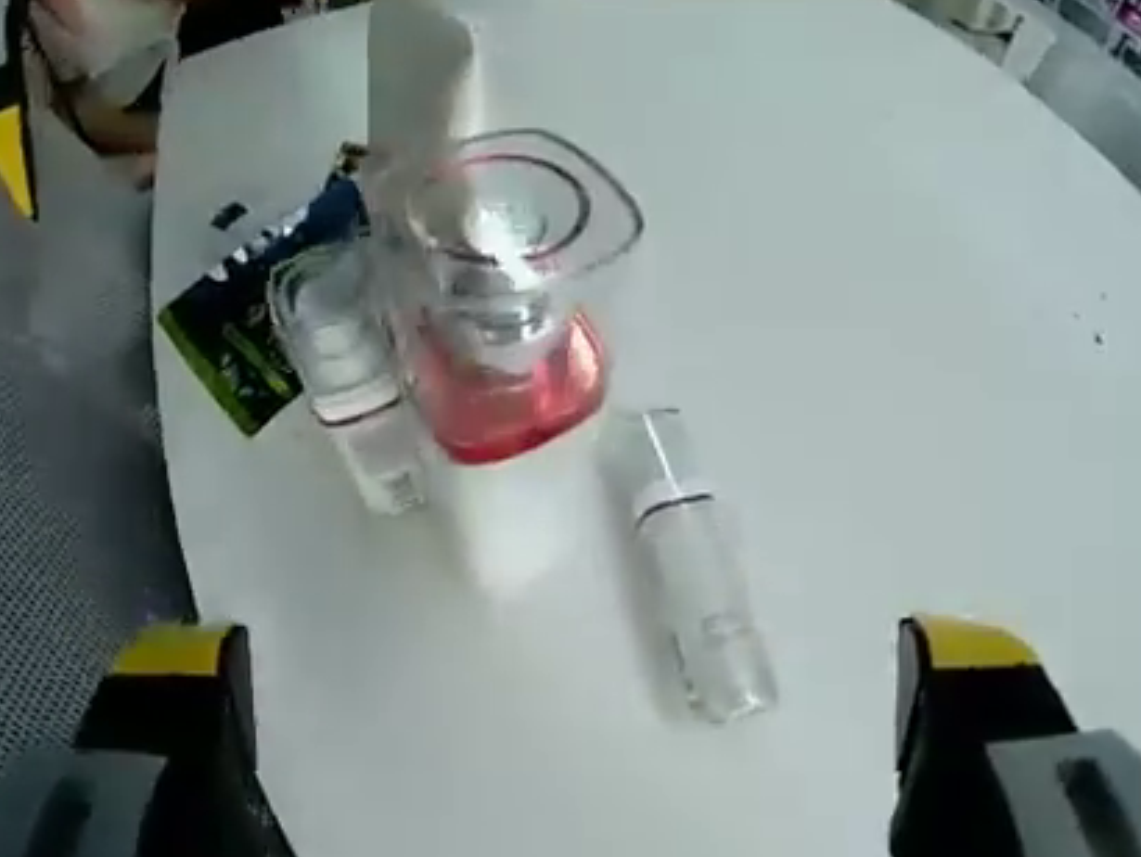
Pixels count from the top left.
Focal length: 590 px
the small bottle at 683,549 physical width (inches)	1.2
